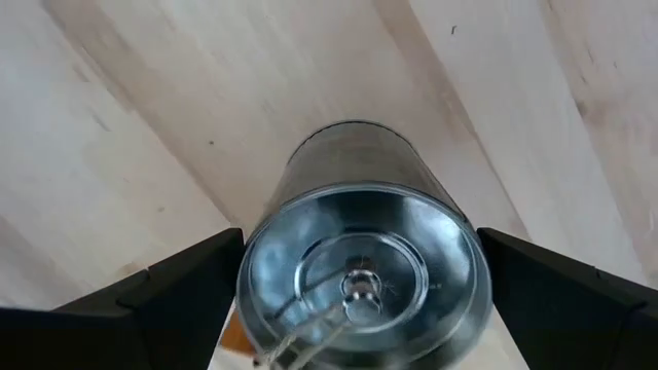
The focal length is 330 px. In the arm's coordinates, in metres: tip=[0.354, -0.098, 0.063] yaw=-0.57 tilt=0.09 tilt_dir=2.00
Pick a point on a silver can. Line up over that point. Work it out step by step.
Silver can: at (364, 242)
Where the gripper would land: (362, 246)
Gap right in the image ~ 0.001 m
Gap up in the image ~ 0.010 m
Image right, in the arm's axes = (cos(yaw), sin(yaw)) = (cos(-0.57), sin(-0.57)) = (0.842, -0.540)
Image up, in the arm's axes = (-sin(yaw), cos(yaw)) = (0.540, 0.842)
Move = gap right * image right + gap up * image up = 0.001 * (0.842, -0.540) + 0.010 * (0.540, 0.842) = (0.006, 0.008) m
Target = tip + move = (0.354, -0.098) + (0.006, 0.008) = (0.360, -0.090) m
Length of the move = sqrt(0.006**2 + 0.008**2) = 0.010 m
Lined up before the move (within 0.02 m)? 0.010 < 0.02, so yes
